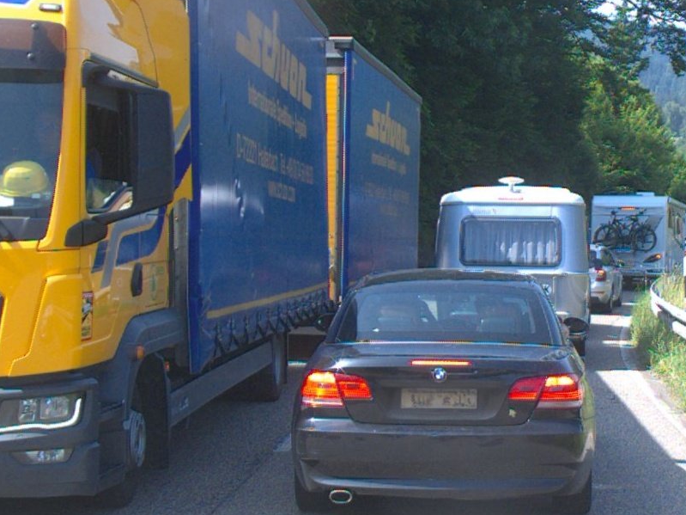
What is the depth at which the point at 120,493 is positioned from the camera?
8.65m

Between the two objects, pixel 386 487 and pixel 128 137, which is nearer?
pixel 386 487

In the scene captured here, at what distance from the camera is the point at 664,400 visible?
13.7 metres

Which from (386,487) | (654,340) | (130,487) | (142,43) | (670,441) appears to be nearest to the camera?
(386,487)

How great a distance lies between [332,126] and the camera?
18.2m

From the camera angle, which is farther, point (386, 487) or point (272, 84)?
point (272, 84)

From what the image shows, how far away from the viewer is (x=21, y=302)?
7625 mm

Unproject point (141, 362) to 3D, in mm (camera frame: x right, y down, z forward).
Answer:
(-1194, 597, 8436)

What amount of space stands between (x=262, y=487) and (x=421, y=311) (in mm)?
1508

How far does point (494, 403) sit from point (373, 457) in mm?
705

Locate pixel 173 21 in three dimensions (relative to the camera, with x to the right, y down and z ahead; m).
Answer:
(-1.14, -1.53, 9.58)

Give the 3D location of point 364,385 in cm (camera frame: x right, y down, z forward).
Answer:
(12, 65, 742)

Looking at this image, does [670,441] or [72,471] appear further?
[670,441]

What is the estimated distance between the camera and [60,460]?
7688 mm

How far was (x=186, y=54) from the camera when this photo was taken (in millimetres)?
9693

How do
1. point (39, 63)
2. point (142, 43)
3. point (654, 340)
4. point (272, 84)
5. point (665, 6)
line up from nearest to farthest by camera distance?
point (39, 63), point (142, 43), point (272, 84), point (654, 340), point (665, 6)

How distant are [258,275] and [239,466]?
7.33ft

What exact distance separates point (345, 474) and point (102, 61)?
8.50 feet

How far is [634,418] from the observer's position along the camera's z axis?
1224cm

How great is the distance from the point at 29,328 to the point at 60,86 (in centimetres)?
130

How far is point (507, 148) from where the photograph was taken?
59.4 meters

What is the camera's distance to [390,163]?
21.4 m

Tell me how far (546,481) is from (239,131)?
4.58 m
